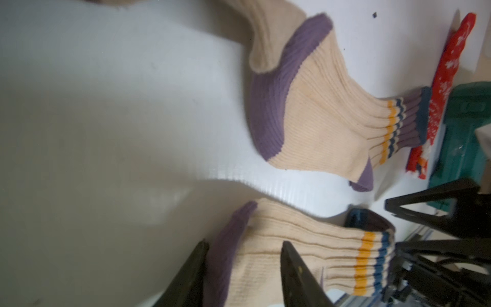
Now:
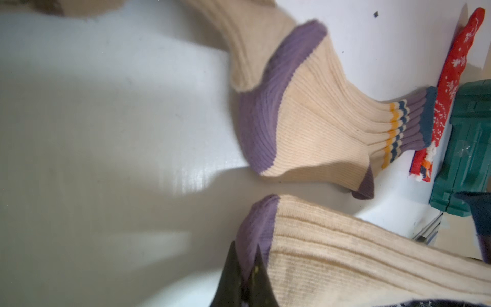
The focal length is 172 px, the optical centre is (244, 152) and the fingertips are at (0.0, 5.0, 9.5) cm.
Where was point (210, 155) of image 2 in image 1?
[223, 141]
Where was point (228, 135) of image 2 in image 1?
[239, 123]
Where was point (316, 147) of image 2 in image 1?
[319, 138]
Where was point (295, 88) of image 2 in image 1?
[301, 79]
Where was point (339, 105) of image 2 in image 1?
[341, 99]
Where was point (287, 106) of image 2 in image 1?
[293, 96]
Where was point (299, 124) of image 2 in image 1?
[304, 115]
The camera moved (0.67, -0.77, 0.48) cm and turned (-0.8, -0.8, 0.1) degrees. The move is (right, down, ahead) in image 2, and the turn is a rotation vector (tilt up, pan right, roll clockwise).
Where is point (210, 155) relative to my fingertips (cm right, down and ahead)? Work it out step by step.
Match in image 1: (223, 141)
Lens distortion: small
Corrected for the turn = (223, 141) rotated by (0.8, 0.8, -0.1) degrees = (225, 139)
Shift in y = 139 − 155 = -16 px
Pixels from centre = 139 − 152 = -13 px
Depth = (focal length × move down − pixels from centre × move ahead) ÷ shift = (172 × (-0.77) − (-13) × 0.48) ÷ (-16) = (-132.44 − (-6.24)) ÷ (-16) = -126.2 ÷ (-16) = 7.9 cm
Right of the camera = (x − centre x) × depth ÷ focal length = (210 − 244) × 7.9 ÷ 172 = -1.6 cm
Down from the camera = (y − centre y) × depth ÷ focal length = (155 − 152) × 7.9 ÷ 172 = 0.1 cm
From the fingertips = (right, down, depth) − fingertips = (-1.6, 0.1, 7.9) − (0.0, 5.0, 9.5) = (-1.6, -4.9, -1.6) cm
Would closing now pinch that exact spot? no
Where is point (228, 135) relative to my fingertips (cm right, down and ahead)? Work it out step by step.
Match in image 1: (239, 123)
Lens distortion: small
Corrected for the turn = (239, 123) rotated by (0.8, 0.8, -0.1) degrees = (241, 121)
Shift in y = 121 − 135 = -14 px
Pixels from centre = 121 − 152 = -31 px
Depth = (focal length × move down − pixels from centre × move ahead) ÷ shift = (172 × (-0.77) − (-31) × 0.48) ÷ (-14) = (-132.44 − (-14.88)) ÷ (-14) = -117.56 ÷ (-14) = 8.4 cm
Right of the camera = (x − centre x) × depth ÷ focal length = (228 − 244) × 8.4 ÷ 172 = -0.8 cm
Down from the camera = (y − centre y) × depth ÷ focal length = (135 − 152) × 8.4 ÷ 172 = -0.8 cm
From the fingertips = (right, down, depth) − fingertips = (-0.8, -0.8, 8.4) − (0.0, 5.0, 9.5) = (-0.8, -5.8, -1.1) cm
Would closing now pinch that exact spot? no
